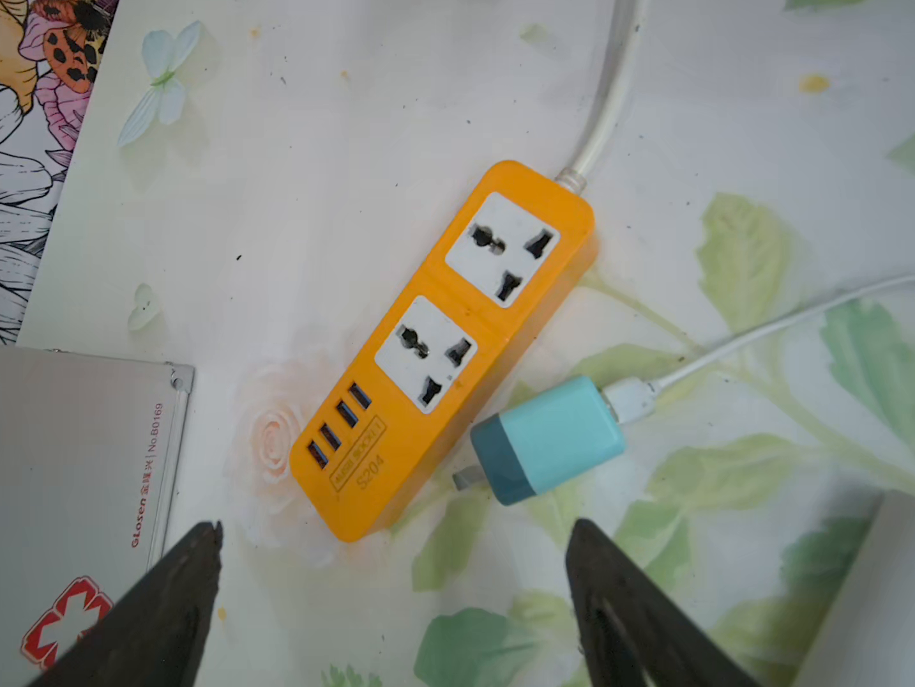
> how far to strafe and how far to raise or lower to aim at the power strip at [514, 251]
right by 1.8 inches; up by 1.2 inches
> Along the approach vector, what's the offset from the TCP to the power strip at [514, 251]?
3.8 inches
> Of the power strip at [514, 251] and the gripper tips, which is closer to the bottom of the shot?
the gripper tips
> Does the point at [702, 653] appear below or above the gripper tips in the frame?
below
